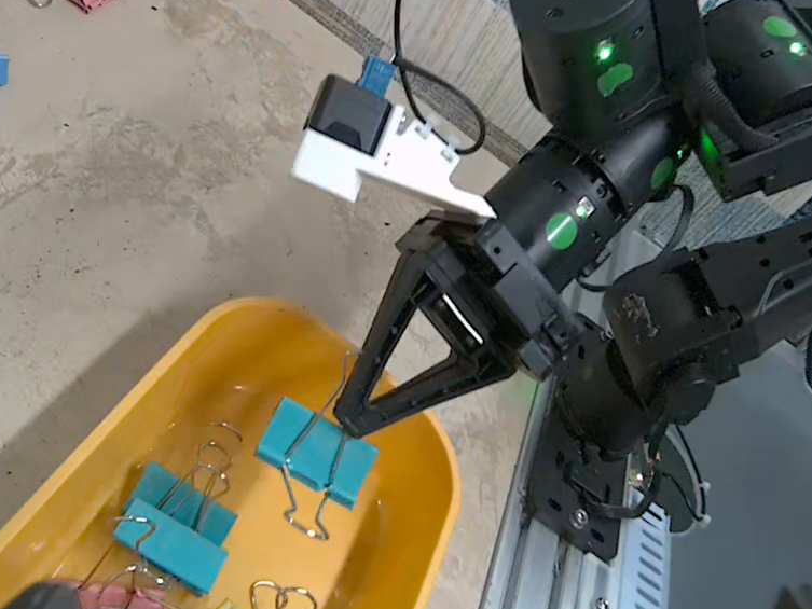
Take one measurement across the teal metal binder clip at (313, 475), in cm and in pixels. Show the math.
Physical size: about 5.0 cm
Edge pixels: (260, 444), (357, 500)
Size in the image = sqrt((357 - 260)^2 + (500 - 444)^2) = 112 px
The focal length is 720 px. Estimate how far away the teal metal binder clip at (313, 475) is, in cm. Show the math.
Depth = focal length * physical size / size in the image = 720 * 5.0 / 112 = 32.1 cm
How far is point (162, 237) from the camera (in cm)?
47.6
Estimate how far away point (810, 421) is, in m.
0.703
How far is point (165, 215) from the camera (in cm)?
48.8
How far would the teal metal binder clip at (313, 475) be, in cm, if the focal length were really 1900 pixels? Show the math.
Depth = focal length * physical size / size in the image = 1900 * 5.0 / 112 = 84.8 cm
